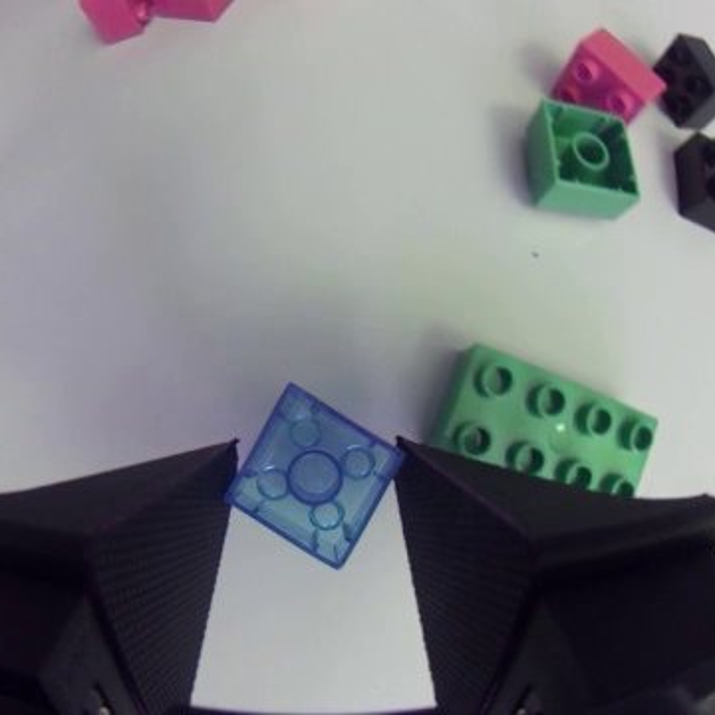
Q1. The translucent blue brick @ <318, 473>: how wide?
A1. 28 millimeters

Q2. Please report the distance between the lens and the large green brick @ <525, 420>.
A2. 107 millimeters

